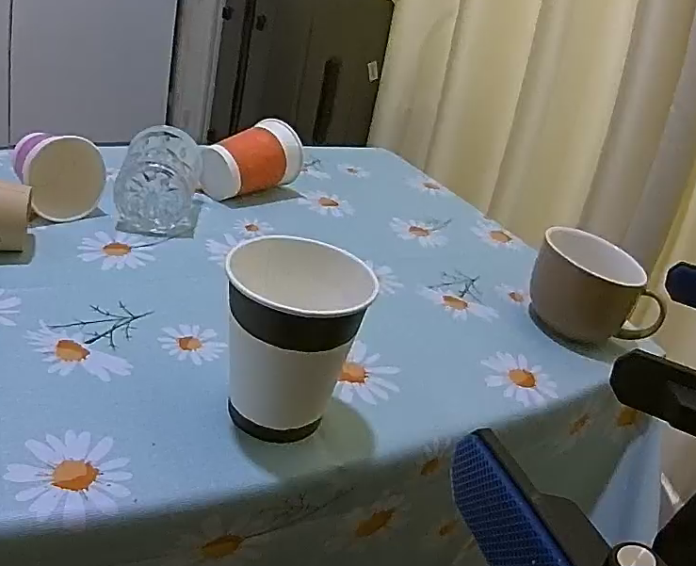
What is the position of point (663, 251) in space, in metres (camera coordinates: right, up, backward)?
(0.580, 0.053, -0.947)

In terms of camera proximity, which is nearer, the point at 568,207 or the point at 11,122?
the point at 568,207

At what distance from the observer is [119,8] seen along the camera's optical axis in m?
1.484

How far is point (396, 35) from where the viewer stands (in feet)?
4.618

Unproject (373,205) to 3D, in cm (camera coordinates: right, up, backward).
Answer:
(2.9, 8.4, -63.6)

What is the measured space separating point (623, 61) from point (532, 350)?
755 mm

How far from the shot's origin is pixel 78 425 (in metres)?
0.272

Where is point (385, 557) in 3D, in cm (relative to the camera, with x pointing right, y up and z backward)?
(3.5, -19.9, -39.2)

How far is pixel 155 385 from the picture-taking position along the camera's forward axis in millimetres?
315

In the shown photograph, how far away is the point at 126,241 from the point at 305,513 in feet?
0.888

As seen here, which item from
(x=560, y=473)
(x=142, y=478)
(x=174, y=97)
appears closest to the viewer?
(x=142, y=478)

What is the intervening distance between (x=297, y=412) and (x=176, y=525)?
8.3 cm

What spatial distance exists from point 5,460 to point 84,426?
48mm

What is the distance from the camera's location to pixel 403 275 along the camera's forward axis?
507mm

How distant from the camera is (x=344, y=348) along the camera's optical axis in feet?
0.913

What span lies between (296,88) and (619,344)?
1097 millimetres

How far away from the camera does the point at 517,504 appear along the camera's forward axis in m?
0.089

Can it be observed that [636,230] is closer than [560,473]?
No

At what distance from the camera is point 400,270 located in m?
0.513

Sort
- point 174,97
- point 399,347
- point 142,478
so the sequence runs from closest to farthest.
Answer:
1. point 142,478
2. point 399,347
3. point 174,97

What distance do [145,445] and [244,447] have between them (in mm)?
51

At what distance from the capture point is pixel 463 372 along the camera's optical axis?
1.313ft

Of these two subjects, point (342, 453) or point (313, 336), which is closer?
point (313, 336)
